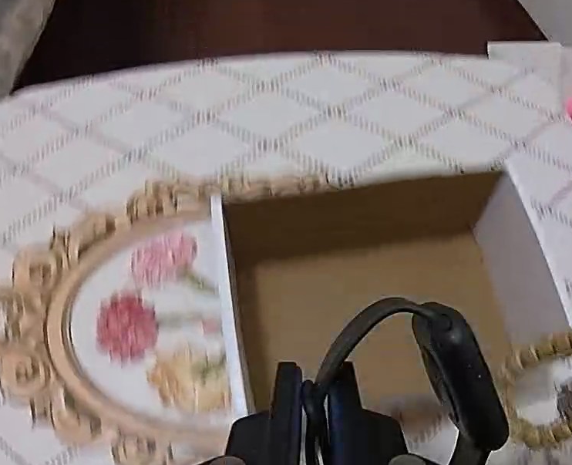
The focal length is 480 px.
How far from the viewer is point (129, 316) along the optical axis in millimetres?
290

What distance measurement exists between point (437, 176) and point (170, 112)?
0.745 ft

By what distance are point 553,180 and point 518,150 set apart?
40mm

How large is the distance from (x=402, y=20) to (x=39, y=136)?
42.91 inches

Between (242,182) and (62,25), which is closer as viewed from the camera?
(242,182)

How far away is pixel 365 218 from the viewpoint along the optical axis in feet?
0.96

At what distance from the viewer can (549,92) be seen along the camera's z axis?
40.5cm

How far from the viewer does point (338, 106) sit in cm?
38.3

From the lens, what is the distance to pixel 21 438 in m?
0.25

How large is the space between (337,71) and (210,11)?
935 mm

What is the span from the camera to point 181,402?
0.864ft

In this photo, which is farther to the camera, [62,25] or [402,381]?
[62,25]

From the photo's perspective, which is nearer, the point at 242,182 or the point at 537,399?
the point at 537,399

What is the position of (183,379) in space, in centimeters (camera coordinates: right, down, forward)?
(-6.2, 8.8, 27.1)

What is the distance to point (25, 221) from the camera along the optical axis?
32.5 centimetres

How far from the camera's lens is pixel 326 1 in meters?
1.21

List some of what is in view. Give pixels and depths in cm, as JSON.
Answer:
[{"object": "quilted table", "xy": [228, 112], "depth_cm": 37.8}]

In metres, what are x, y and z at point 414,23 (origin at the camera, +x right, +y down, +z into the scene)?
(0.346, -0.578, 1.178)
